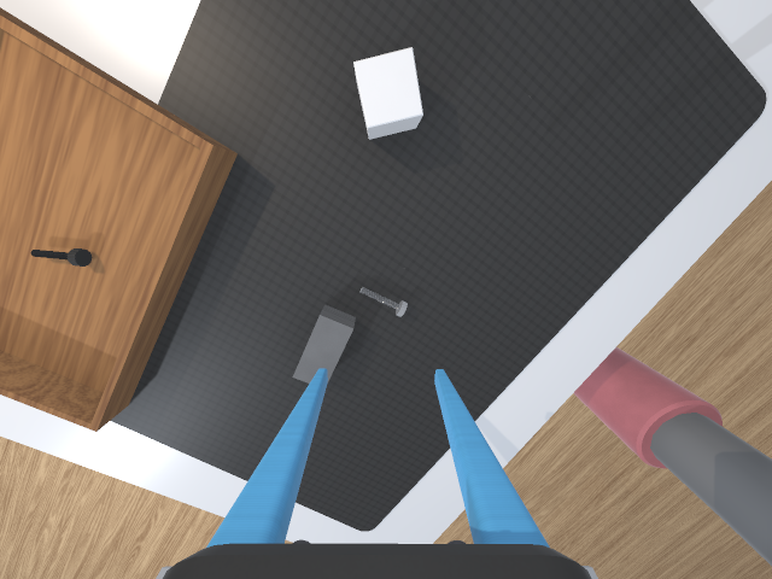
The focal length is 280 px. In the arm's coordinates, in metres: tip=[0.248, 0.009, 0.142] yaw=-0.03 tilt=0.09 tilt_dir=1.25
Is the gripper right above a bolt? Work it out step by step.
Bolt: pixel (387, 302)
Where the gripper would land: (379, 300)
Gap right in the picture ≈ 0.008 m
Gap up in the picture ≈ 0.001 m
Picture right, in the arm's axes = (cos(yaw), sin(yaw)) = (cos(-0.03), sin(-0.03)) = (1.000, -0.030)
Picture up, in the arm's axes = (-sin(yaw), cos(yaw)) = (0.030, 1.000)
Move = gap right × picture right + gap up × picture up = 0.008 × (1.000, -0.030) + 0.001 × (0.030, 1.000) = (0.008, 0.001) m
Target = tip + move = (0.248, 0.009) + (0.008, 0.001) = (0.256, 0.010) m
Length of the move = √(0.008² + 0.001²) = 0.008 m
Lined up (within 0.02 m)? 0.008 < 0.02, so yes
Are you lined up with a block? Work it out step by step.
Block: pixel (325, 344)
Where the gripper would land: (379, 300)
Gap right in the picture ≈ -0.047 m
Gap up in the picture ≈ -0.031 m
Picture right, in the arm's axes = (cos(yaw), sin(yaw)) = (cos(-0.03), sin(-0.03)) = (1.000, -0.030)
Picture up, in the arm's axes = (-sin(yaw), cos(yaw)) = (0.030, 1.000)
Move = gap right × picture right + gap up × picture up = -0.047 × (1.000, -0.030) + (-0.031) × (0.030, 1.000) = (-0.048, -0.030) m
Target = tip + move = (0.248, 0.009) + (-0.048, -0.030) = (0.200, -0.021) m
Length of the move = √((-0.048)² + (-0.030)²) = 0.057 m
Lined up (within 0.02 m)? 0.057 ≥ 0.02, so no
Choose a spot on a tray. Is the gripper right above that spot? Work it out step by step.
Tray: pixel (99, 206)
Where the gripper would land: (379, 300)
Gap right in the picture ≈ -0.225 m
Gap up in the picture ≈ 0.080 m
Picture right, in the arm's axes = (cos(yaw), sin(yaw)) = (cos(-0.03), sin(-0.03)) = (1.000, -0.030)
Picture up, in the arm's axes = (-sin(yaw), cos(yaw)) = (0.030, 1.000)
Move = gap right × picture right + gap up × picture up = -0.225 × (1.000, -0.030) + 0.080 × (0.030, 1.000) = (-0.223, 0.087) m
Target = tip + move = (0.248, 0.009) + (-0.223, 0.087) = (0.025, 0.096) m
Length of the move = √((-0.223)² + 0.087²) = 0.239 m
Lined up (within 0.02 m)? 0.239 ≥ 0.02, so no
